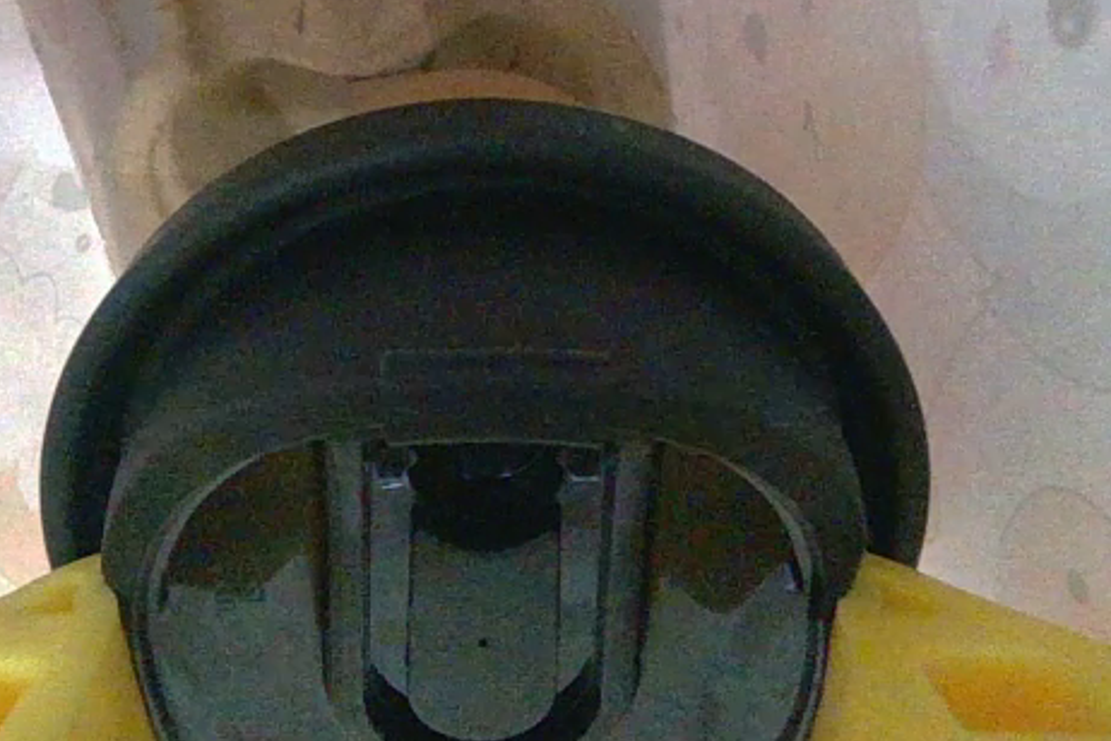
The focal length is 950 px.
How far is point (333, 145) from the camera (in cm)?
8.1
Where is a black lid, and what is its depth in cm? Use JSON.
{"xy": [486, 439], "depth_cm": 6.8}
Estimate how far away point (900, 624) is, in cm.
7.4
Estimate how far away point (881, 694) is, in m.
0.067
